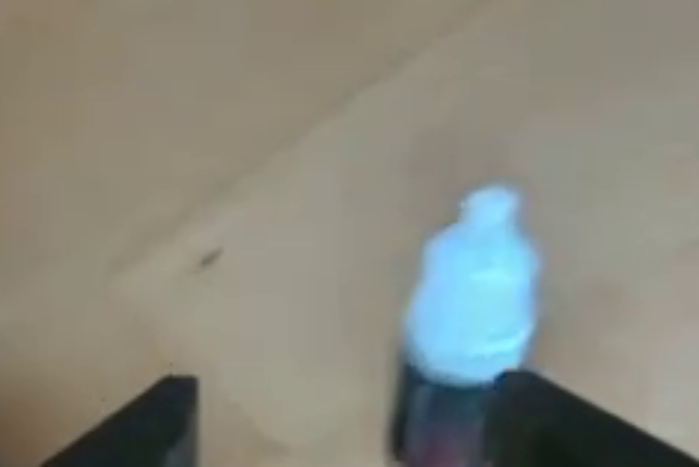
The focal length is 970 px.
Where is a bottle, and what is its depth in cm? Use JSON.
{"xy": [474, 298], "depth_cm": 13.1}
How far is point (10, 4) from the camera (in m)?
0.14
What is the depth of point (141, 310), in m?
0.17
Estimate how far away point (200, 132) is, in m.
0.14
